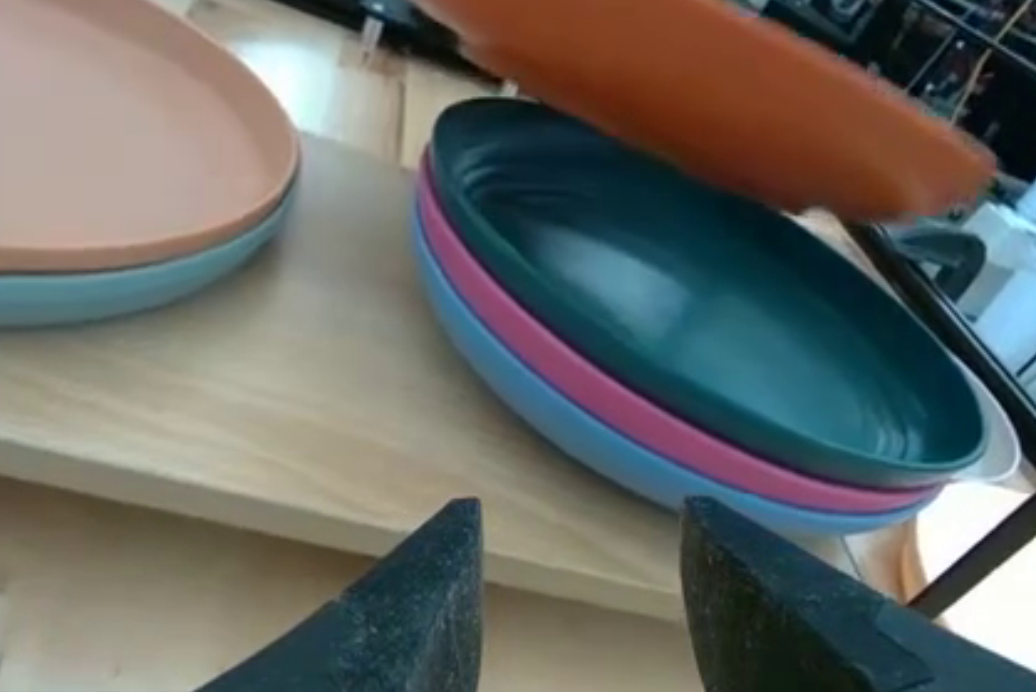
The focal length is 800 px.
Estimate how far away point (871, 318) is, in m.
0.301
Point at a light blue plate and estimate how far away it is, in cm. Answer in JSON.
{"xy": [23, 286], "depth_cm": 17.5}
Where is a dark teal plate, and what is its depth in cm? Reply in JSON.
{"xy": [722, 286], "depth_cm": 31.7}
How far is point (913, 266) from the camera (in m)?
0.590
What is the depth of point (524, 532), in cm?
20.6
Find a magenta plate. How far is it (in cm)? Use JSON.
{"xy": [546, 363], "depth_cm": 19.4}
